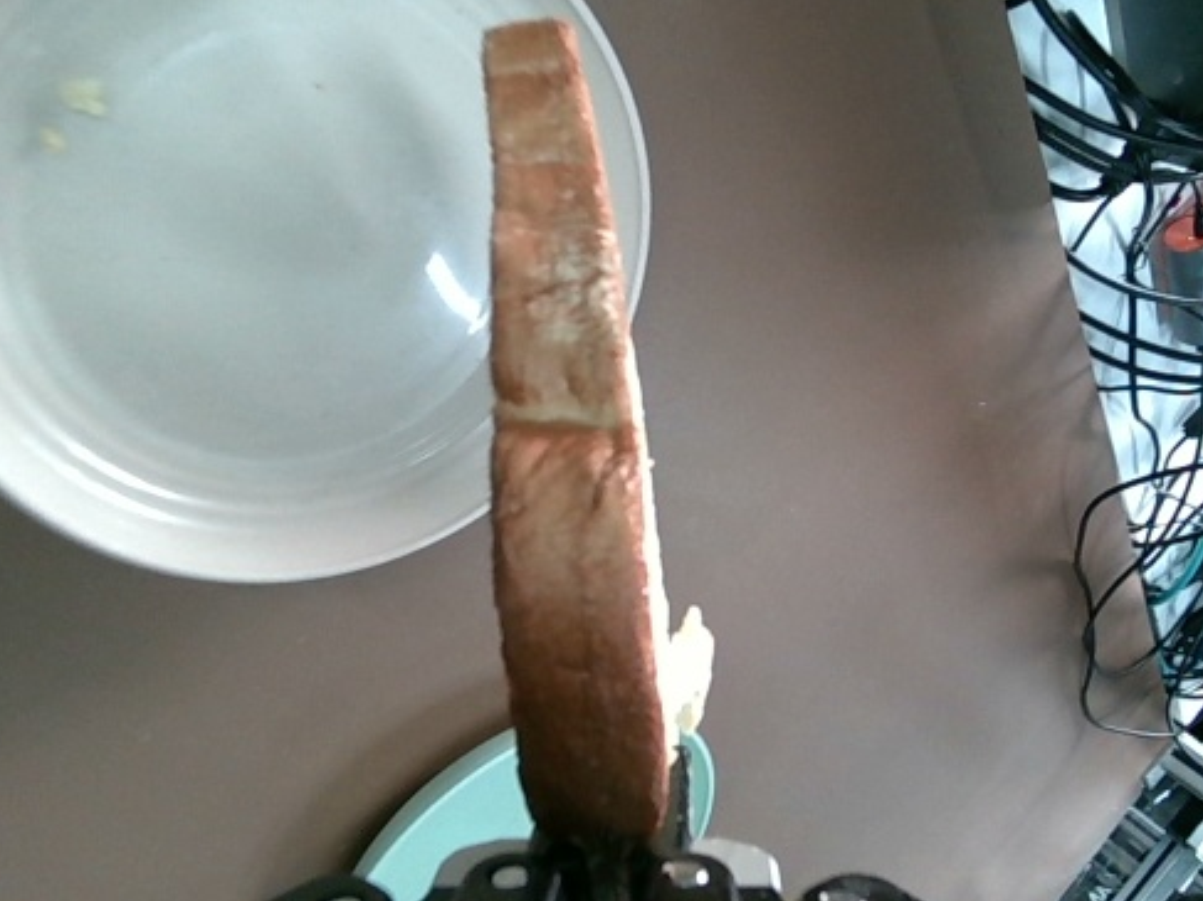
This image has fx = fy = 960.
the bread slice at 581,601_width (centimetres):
1.8
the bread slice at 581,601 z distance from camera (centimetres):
10.9
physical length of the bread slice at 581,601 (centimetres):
11.7
